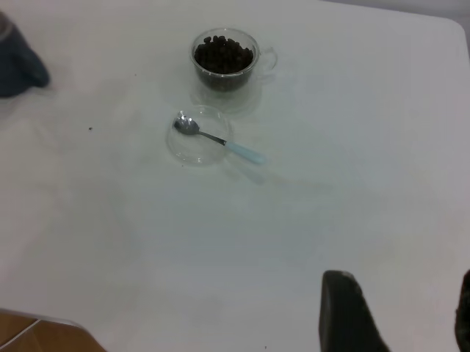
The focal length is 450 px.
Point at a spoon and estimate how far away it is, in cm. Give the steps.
Position in the image: (185, 125)
Endpoints: (175, 118), (257, 164)
Span in the image = √((257 - 175)² + (164 - 118)²) = 94 px
Actual span ≈ 12.5 cm
Distance = focal length × actual span / span in the image = 450 × 12.5 / 94 = 59.8 cm
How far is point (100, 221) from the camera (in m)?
0.509
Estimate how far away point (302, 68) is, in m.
0.649
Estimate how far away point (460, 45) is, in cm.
68.4
